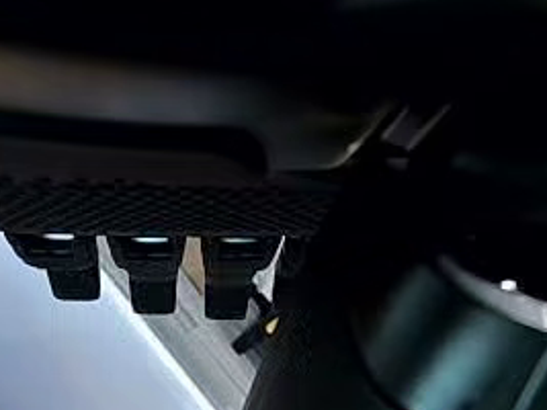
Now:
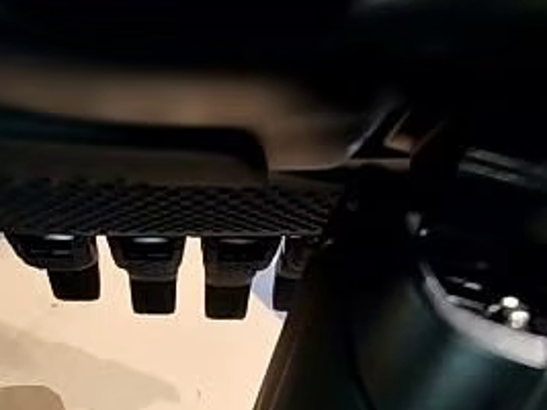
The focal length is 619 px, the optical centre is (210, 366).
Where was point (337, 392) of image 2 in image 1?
on the gripper
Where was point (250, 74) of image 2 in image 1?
on the gripper
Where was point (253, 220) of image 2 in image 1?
on the gripper
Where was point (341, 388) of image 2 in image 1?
on the gripper
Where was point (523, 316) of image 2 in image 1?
moved
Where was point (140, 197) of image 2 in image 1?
on the gripper
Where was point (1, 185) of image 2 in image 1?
on the gripper
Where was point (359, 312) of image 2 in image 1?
on the gripper
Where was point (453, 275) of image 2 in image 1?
on the gripper
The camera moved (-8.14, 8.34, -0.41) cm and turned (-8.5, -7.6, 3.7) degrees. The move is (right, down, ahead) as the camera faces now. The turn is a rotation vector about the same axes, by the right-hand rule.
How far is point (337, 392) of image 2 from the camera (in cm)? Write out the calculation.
In image 1: it moves with the camera, so can't triangulate
Depth by eye ≈ 7.1 cm
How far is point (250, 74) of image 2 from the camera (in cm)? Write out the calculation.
In image 1: it moves with the camera, so can't triangulate
Depth by eye ≈ 5.5 cm
